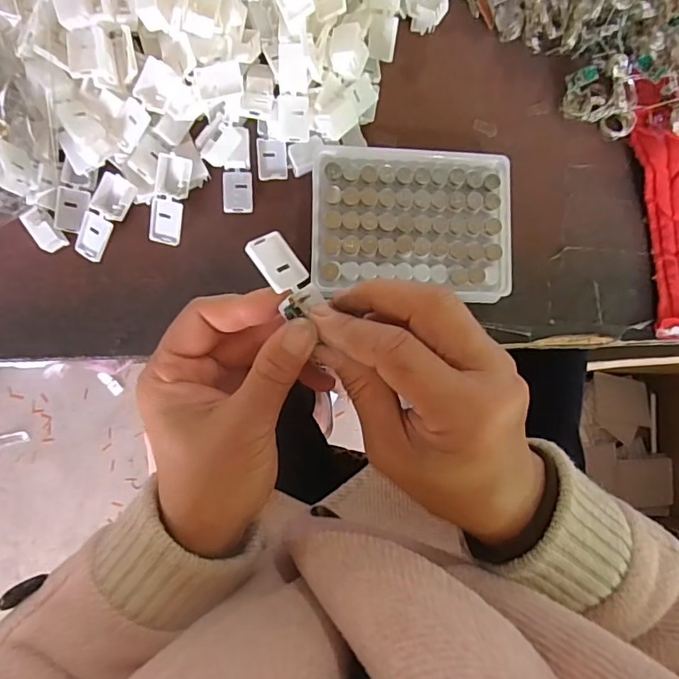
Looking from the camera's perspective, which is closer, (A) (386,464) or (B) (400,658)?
(B) (400,658)

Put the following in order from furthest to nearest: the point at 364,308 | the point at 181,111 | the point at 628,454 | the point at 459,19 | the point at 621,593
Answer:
the point at 628,454, the point at 459,19, the point at 181,111, the point at 621,593, the point at 364,308

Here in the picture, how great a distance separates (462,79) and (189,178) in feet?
0.692

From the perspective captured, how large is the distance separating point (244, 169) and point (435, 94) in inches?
5.88

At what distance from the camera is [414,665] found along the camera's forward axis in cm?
18.4

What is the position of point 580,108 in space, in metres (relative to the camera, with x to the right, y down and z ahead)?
(0.176, -0.169, 0.371)

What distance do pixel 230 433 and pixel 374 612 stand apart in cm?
9.6

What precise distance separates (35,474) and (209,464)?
966mm

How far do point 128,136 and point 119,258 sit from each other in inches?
2.99

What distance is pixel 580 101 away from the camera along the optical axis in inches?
14.61

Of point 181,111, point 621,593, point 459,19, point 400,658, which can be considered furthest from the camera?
point 459,19

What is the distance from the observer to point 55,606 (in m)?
0.259

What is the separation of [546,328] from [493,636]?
223 millimetres

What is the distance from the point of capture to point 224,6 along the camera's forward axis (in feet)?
0.986

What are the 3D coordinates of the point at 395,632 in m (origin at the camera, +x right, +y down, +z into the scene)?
(0.022, 0.114, 0.197)

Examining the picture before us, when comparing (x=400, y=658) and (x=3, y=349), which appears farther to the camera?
(x=3, y=349)

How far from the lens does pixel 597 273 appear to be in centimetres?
36.7

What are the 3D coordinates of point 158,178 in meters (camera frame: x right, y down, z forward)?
(-0.115, -0.102, 0.323)

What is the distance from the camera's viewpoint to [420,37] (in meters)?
0.368

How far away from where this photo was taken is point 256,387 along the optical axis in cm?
22.6

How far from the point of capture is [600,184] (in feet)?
1.224

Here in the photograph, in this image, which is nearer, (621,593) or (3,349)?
(621,593)

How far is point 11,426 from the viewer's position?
3.257ft
